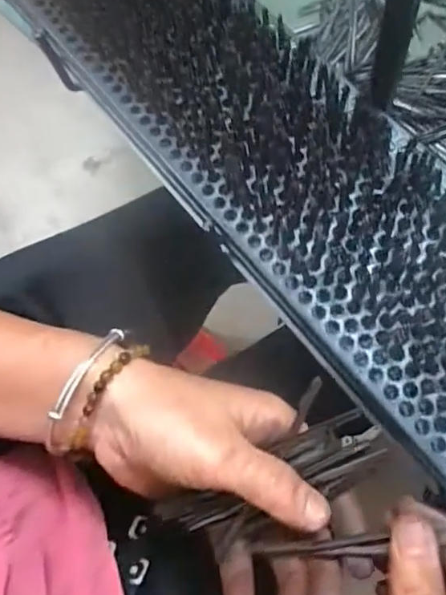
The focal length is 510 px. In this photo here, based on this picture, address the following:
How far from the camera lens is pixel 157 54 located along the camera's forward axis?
34.0 centimetres

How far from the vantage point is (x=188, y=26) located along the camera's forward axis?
334 millimetres

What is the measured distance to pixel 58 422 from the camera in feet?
0.920

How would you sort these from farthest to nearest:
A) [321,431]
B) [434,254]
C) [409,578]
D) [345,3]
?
1. [345,3]
2. [434,254]
3. [321,431]
4. [409,578]

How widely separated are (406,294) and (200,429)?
0.450 feet

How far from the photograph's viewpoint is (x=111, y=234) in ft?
1.759

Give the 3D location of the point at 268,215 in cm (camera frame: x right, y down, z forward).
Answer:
(3.0, -5.5, 31.8)

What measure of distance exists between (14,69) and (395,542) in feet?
5.566

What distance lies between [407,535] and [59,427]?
0.552 feet

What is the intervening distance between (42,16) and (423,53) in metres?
0.329

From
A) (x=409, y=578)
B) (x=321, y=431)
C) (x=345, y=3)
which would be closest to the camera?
(x=409, y=578)

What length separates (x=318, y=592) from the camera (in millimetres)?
256

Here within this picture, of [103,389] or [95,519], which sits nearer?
[103,389]

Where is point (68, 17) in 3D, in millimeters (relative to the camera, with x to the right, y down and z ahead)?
(-117, -217, 379)

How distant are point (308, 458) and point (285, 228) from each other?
0.131 metres

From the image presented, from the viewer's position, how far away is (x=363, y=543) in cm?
24.6

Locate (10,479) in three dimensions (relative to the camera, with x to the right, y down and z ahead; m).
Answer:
(-0.116, 0.098, 0.348)

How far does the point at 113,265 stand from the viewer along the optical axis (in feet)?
1.810

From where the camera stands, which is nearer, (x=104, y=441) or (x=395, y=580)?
(x=395, y=580)

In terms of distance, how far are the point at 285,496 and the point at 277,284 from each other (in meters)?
0.114

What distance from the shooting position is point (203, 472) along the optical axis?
245 mm

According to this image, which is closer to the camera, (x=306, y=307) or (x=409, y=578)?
(x=409, y=578)

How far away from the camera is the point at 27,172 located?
123.6 centimetres
